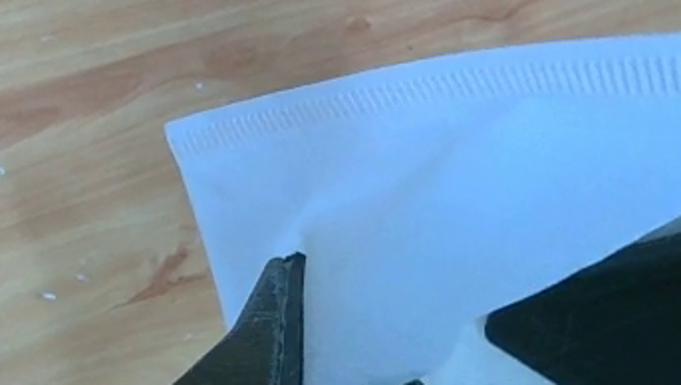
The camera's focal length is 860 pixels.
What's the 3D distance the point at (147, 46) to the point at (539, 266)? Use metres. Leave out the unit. 0.178
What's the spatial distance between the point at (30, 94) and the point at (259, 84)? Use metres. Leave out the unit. 0.074
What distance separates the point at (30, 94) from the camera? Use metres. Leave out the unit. 0.260
